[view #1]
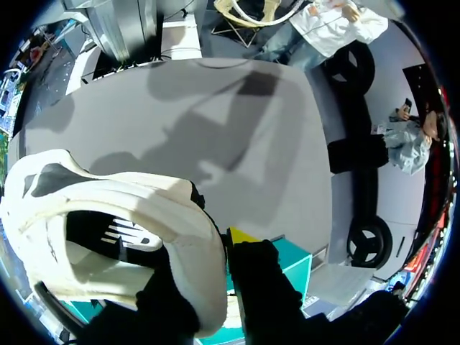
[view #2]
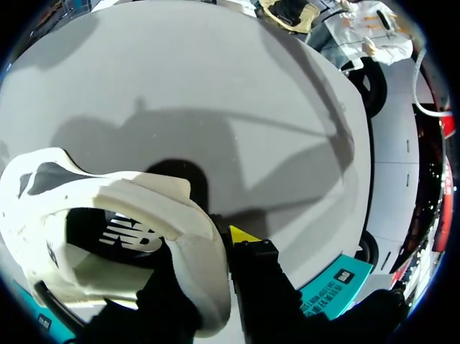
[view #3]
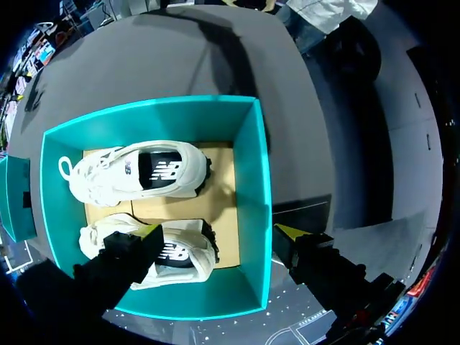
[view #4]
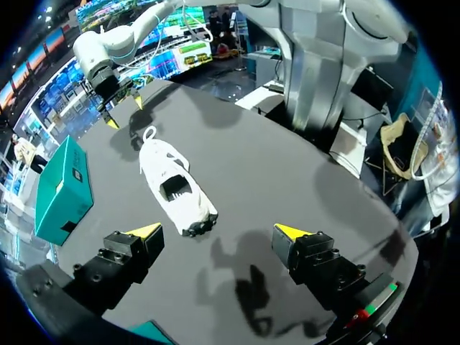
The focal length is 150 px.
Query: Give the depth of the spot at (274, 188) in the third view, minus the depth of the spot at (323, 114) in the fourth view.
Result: -266mm
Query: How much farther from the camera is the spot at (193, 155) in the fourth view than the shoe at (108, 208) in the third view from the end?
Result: 352mm
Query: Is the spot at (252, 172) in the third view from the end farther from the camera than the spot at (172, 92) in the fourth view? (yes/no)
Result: no
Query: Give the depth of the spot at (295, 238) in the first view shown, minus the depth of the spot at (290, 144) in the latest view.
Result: 66mm
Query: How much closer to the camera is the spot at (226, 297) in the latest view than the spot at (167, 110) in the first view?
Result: 143mm
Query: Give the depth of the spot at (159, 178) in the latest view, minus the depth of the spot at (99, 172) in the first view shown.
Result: -50mm
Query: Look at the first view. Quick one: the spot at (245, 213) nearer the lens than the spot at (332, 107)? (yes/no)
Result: yes
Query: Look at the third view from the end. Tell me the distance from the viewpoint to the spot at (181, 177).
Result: 153mm
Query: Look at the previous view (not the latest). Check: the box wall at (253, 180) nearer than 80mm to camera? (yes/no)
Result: no
